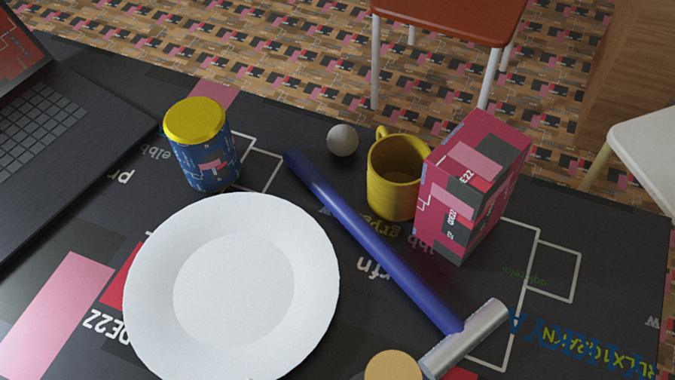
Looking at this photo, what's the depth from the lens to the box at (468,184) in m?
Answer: 0.523
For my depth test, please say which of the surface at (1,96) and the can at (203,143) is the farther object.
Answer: surface at (1,96)
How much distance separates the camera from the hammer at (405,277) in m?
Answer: 0.613
